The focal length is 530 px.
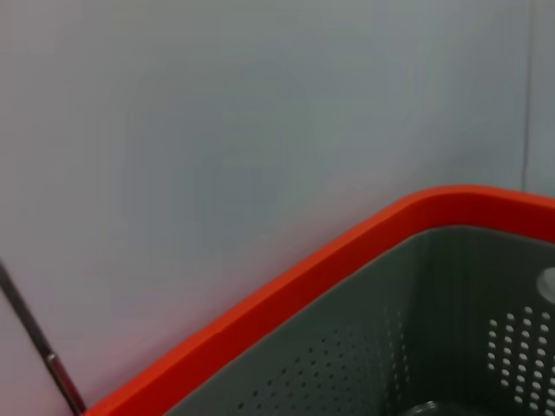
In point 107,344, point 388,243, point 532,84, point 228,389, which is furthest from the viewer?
point 532,84

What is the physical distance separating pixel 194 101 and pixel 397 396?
0.258 m

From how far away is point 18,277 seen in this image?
7.76 inches

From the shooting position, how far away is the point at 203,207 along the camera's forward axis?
0.802 ft

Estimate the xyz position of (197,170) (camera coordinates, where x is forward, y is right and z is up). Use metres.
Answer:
(0.236, -0.033, 0.018)

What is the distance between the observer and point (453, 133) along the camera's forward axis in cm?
37.8

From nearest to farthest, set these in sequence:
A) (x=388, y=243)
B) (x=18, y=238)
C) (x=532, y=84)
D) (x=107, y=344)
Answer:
(x=18, y=238) → (x=107, y=344) → (x=388, y=243) → (x=532, y=84)

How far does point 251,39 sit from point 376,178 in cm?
13.2

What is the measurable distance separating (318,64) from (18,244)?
0.163 meters

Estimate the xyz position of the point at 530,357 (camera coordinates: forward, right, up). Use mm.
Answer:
(338, 163, -93)

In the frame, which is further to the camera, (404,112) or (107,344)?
(404,112)

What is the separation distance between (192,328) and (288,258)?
0.066 meters

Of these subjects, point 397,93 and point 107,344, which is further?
point 397,93

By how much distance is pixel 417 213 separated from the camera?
1.051 ft

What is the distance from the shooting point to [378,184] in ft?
1.095

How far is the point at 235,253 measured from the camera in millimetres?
266

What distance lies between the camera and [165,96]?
0.215m

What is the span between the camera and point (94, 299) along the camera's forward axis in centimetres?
22.0

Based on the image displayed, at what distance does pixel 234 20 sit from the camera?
22.8cm

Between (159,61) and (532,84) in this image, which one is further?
(532,84)

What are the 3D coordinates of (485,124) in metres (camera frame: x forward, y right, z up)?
(0.406, 0.162, 0.066)

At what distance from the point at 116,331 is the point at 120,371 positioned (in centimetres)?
2.3

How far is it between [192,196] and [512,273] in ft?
0.666
